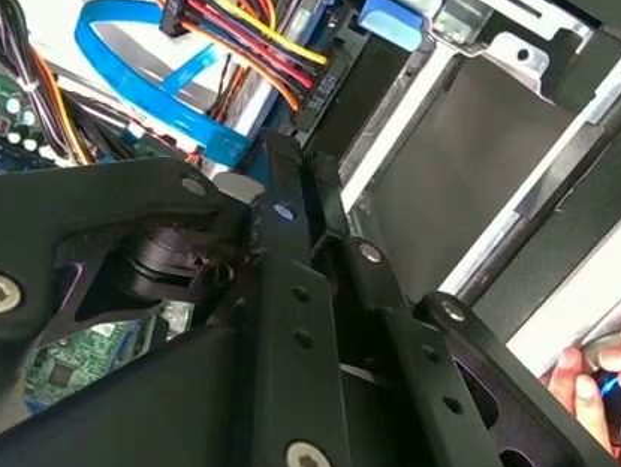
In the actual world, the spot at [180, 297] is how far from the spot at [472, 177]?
16.3 centimetres.
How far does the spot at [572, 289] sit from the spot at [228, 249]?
35.4 centimetres.
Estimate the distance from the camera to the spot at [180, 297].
11.3 centimetres.
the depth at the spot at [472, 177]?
24.5 centimetres.
